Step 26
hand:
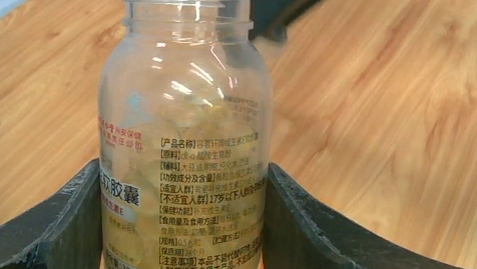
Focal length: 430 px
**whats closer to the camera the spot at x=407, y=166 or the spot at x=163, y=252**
spot at x=163, y=252

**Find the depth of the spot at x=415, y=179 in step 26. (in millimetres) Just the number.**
439

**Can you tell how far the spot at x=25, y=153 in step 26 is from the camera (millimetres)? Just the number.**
438

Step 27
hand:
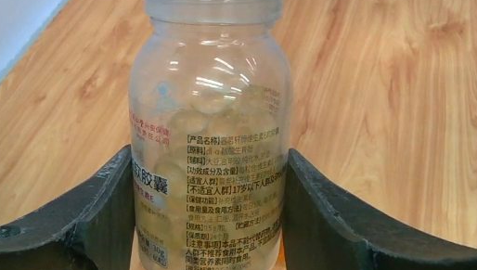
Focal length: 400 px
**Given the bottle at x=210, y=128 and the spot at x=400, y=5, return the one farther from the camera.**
spot at x=400, y=5

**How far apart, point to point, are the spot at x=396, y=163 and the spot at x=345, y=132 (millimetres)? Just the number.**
63

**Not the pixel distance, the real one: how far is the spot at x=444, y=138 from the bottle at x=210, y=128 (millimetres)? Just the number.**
406

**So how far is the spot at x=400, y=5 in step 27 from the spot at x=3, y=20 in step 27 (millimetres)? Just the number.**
591

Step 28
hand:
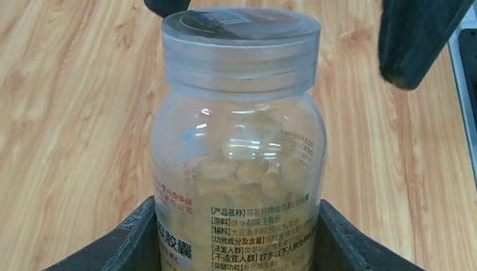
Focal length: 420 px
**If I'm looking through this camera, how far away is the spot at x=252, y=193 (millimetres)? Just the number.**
99

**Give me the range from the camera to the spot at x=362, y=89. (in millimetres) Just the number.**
500

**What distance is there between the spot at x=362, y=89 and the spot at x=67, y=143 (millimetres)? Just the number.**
359

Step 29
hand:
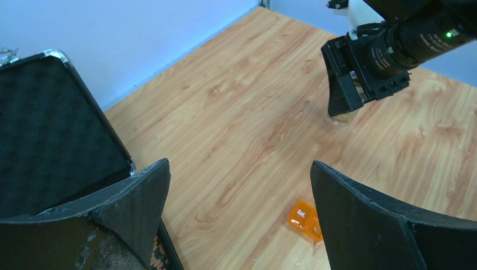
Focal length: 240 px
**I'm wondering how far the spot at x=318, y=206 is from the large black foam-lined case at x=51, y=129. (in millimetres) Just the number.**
376

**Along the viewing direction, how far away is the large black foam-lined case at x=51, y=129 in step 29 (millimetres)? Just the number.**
339

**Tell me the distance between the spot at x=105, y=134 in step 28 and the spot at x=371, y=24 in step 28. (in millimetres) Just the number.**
371

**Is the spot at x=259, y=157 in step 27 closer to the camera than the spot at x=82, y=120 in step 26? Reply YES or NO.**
YES

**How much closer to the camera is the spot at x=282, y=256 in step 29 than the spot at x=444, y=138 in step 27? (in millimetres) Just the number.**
82

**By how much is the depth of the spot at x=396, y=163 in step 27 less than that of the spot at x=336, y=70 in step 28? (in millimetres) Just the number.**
89

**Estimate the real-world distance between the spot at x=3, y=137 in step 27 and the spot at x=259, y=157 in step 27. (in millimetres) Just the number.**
523

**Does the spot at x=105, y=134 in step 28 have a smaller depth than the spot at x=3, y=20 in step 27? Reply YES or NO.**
YES

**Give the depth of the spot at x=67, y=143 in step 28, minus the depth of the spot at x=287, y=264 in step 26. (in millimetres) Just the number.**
388

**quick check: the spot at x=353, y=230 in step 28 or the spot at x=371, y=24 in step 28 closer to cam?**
spot at x=353, y=230 in step 28

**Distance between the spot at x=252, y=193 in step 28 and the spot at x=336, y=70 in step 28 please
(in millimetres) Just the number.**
447

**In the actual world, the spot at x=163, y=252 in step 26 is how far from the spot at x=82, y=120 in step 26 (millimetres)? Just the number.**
387

